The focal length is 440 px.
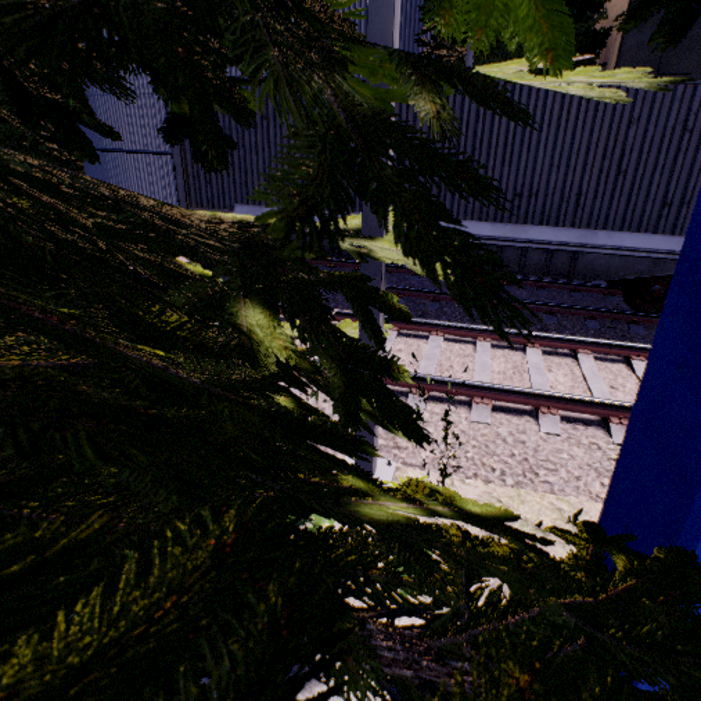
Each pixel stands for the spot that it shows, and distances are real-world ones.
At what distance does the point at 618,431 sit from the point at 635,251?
14.6 feet

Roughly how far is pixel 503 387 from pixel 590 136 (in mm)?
5184

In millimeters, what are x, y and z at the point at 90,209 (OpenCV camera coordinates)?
(-1065, -581, 1895)

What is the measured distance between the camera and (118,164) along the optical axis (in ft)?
54.4

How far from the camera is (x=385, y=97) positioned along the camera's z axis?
8.91 ft

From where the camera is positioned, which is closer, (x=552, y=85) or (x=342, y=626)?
(x=342, y=626)

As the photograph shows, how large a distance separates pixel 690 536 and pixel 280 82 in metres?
2.37

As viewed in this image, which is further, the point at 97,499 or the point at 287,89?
the point at 97,499

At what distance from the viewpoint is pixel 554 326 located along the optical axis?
8292 mm

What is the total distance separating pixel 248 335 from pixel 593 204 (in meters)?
8.12

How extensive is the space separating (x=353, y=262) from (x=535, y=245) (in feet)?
16.5

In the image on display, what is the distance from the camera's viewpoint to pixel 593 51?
39.8ft

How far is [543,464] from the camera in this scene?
4.46m

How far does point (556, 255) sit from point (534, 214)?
89cm

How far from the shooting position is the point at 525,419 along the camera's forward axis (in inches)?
201

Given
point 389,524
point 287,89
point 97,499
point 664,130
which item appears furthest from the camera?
point 664,130

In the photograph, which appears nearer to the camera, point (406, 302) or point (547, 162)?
point (547, 162)

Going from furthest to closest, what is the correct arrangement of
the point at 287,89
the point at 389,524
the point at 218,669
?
the point at 389,524 → the point at 287,89 → the point at 218,669

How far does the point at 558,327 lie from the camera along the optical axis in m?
8.25

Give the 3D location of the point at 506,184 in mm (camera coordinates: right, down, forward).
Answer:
(2908, -3073, 8042)

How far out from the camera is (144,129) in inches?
606

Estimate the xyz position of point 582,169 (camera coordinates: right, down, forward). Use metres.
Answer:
(4.13, -3.21, 7.61)

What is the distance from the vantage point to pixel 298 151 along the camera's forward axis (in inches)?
30.5
